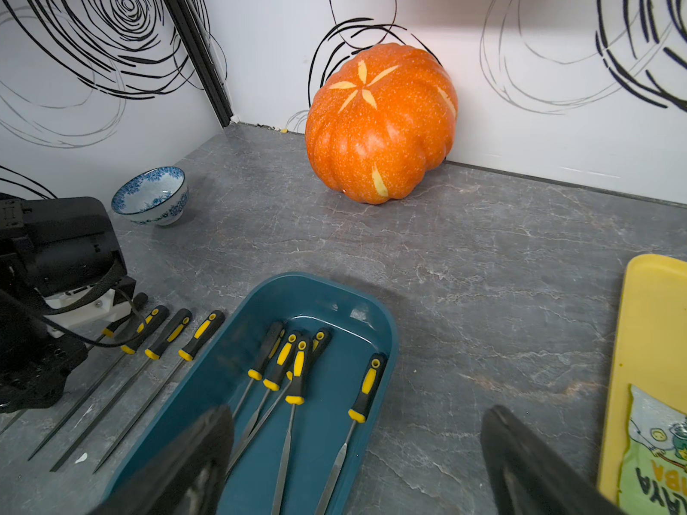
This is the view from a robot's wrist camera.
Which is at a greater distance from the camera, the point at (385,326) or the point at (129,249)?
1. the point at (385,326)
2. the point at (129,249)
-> 2
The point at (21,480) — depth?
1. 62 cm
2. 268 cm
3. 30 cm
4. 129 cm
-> 3
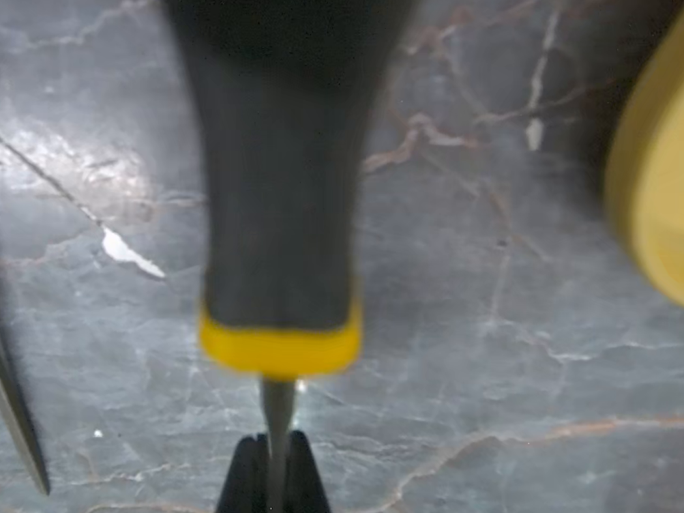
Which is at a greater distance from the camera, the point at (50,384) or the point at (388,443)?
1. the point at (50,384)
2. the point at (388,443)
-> 2
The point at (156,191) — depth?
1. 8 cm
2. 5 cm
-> 1
